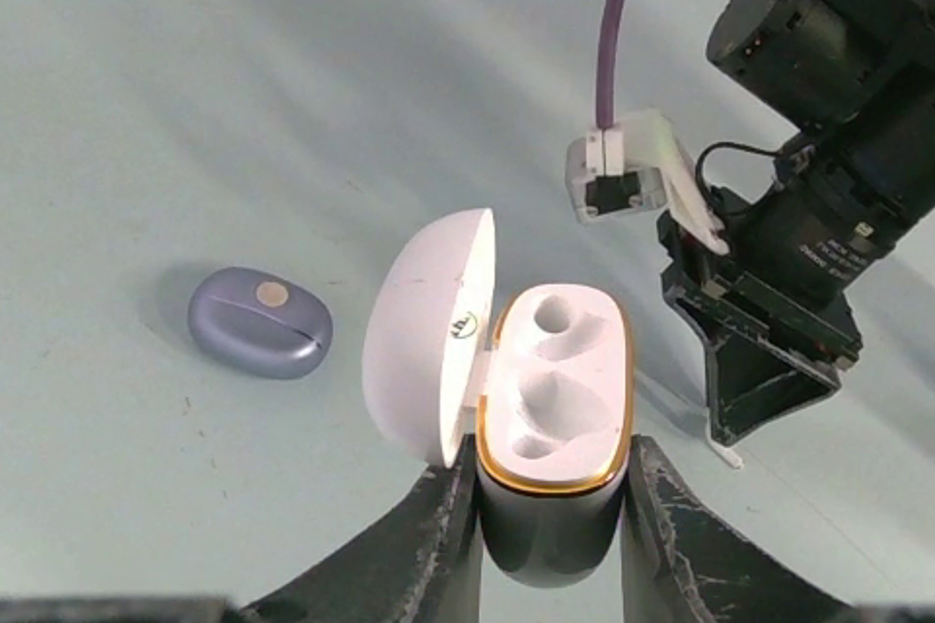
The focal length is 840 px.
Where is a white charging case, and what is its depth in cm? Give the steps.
Pixel: (519, 382)
Opposite edges: (399, 253), (612, 496)
Span in the image = √((612 - 399)² + (496 - 253)²) = 323 px
Real span ≈ 5.0 cm
Depth = focal length × real span / span in the image = 840 × 5.0 / 323 = 13.0 cm
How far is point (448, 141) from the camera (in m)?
0.51
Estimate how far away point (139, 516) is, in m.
0.34
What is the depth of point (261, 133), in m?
0.46
